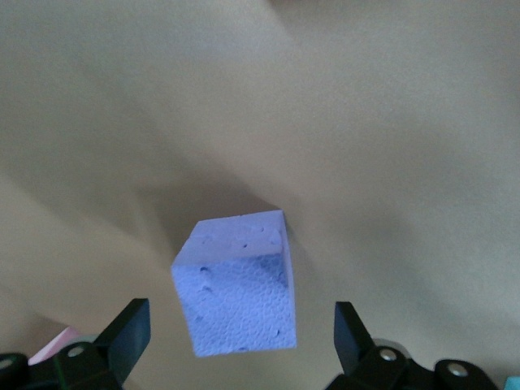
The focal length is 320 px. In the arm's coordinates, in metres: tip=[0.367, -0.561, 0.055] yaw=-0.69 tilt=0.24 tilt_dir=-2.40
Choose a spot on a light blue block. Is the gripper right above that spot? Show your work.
Light blue block: pixel (231, 271)
Where the gripper would land: (242, 316)
Gap right in the image ≈ -0.004 m
Gap up in the image ≈ 0.027 m
Image right, in the arm's axes = (cos(yaw), sin(yaw)) = (cos(-0.69), sin(-0.69)) = (0.771, -0.637)
Image up, in the arm's axes = (-sin(yaw), cos(yaw)) = (0.637, 0.771)
Move = gap right * image right + gap up * image up = -0.004 * (0.771, -0.637) + 0.027 * (0.637, 0.771) = (0.014, 0.023) m
Target = tip + move = (0.367, -0.561) + (0.014, 0.023) = (0.381, -0.538) m
Length of the move = sqrt(0.014^2 + 0.023^2) = 0.027 m
Lined up (within 0.02 m)? 0.027 >= 0.02, so no
